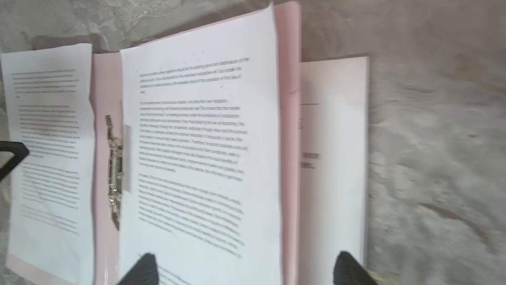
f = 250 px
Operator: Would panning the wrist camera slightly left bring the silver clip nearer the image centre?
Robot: yes
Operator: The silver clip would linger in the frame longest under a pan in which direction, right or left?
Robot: left
